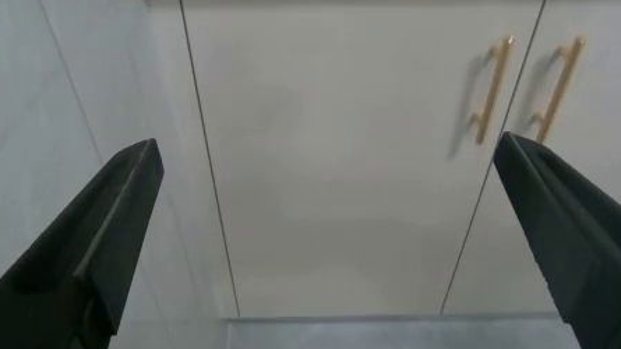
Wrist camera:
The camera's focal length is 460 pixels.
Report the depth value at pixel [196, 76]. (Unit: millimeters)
503 mm
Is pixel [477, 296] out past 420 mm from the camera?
yes
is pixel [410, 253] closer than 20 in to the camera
no
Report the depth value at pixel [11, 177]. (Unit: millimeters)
247 mm
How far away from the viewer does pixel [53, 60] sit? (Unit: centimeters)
28.7 cm
